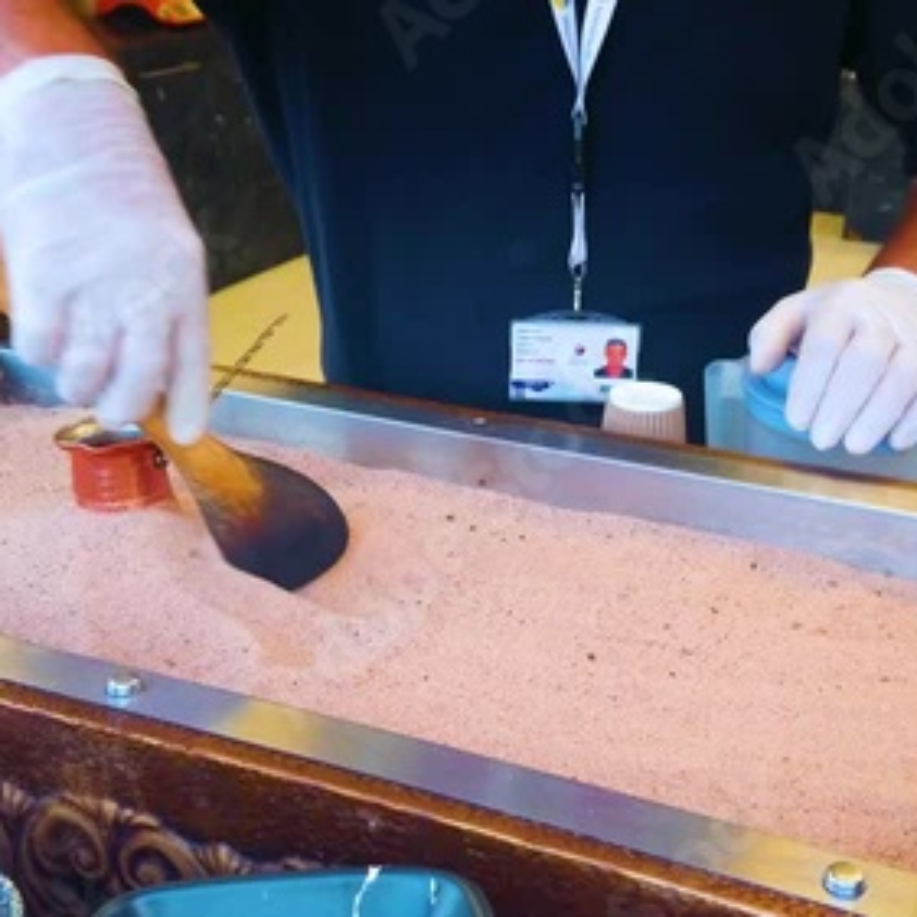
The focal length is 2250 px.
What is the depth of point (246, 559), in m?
1.263
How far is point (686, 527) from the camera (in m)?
1.301
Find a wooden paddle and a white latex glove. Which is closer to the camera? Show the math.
Wooden paddle: pixel (210, 468), depth ≈ 126.5 cm
White latex glove: pixel (99, 246), depth ≈ 112.2 cm
Comparison: 112.2 < 126.5
Closer to the camera: white latex glove
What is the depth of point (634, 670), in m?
1.170
